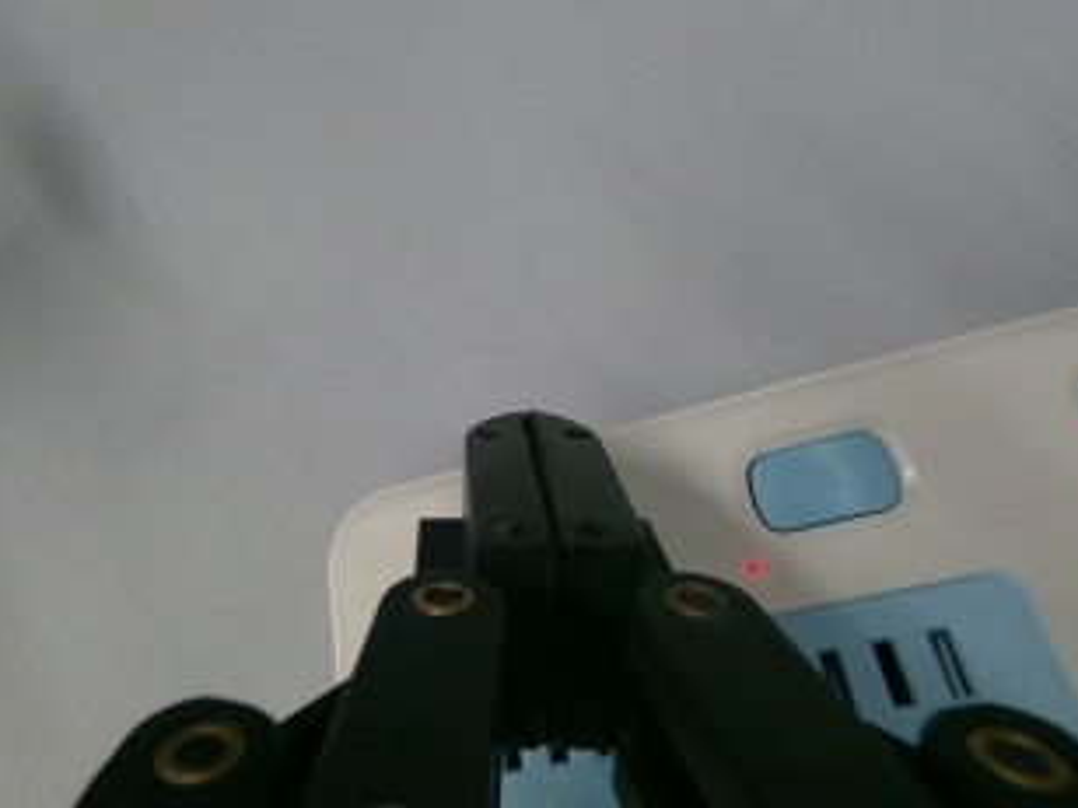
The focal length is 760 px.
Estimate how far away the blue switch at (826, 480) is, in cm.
9.5
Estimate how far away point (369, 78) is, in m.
0.20
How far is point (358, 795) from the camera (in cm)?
5.0
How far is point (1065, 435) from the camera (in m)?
0.09
